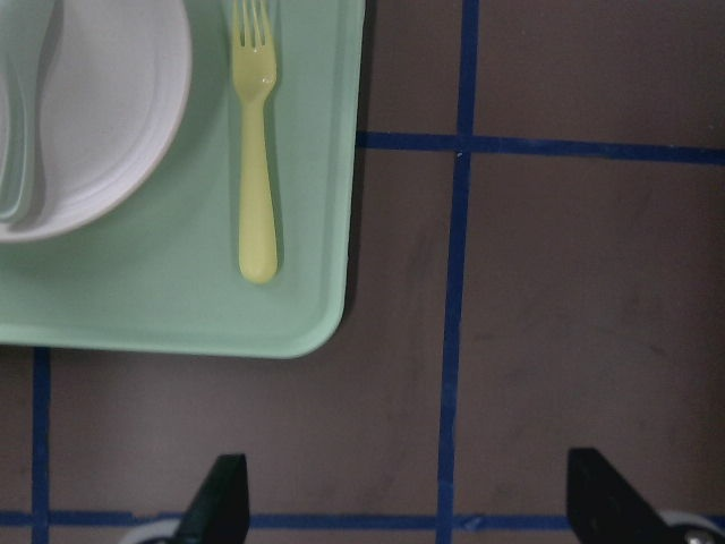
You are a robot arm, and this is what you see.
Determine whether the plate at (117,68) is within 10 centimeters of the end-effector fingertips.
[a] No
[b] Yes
[a] No

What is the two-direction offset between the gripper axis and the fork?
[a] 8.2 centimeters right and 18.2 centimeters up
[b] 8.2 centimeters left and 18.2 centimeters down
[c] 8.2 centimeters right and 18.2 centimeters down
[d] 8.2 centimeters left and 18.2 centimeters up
[d] 8.2 centimeters left and 18.2 centimeters up

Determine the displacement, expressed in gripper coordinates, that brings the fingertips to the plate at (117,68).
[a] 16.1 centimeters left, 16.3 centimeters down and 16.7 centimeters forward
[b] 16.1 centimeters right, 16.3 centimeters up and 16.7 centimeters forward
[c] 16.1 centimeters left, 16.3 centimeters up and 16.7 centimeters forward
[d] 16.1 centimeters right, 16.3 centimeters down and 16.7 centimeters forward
[c] 16.1 centimeters left, 16.3 centimeters up and 16.7 centimeters forward

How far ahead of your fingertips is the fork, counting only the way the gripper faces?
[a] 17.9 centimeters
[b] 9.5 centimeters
[a] 17.9 centimeters

